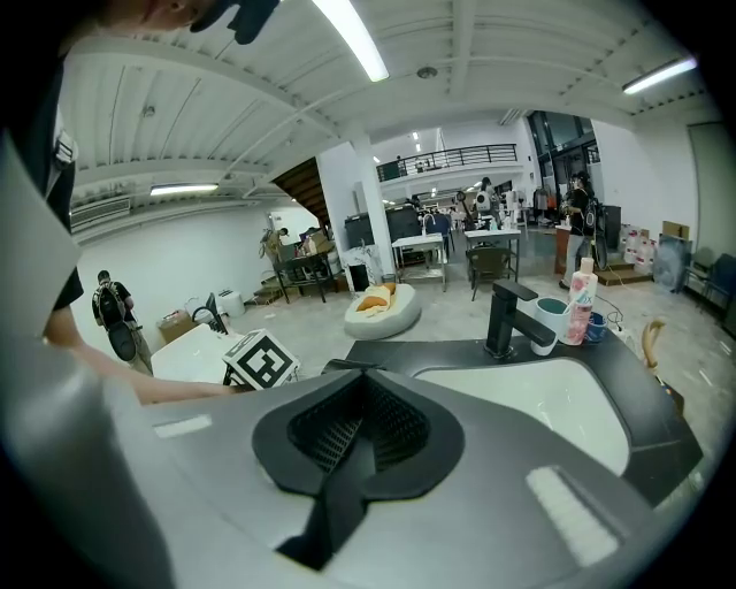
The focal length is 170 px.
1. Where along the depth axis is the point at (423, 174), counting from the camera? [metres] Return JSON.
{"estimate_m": 7.18}
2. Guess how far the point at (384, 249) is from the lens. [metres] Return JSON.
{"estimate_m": 2.80}
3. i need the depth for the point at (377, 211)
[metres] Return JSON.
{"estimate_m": 2.64}
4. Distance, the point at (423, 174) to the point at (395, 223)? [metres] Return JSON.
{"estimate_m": 6.47}
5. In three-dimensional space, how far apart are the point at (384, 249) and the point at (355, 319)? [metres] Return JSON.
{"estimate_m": 1.44}
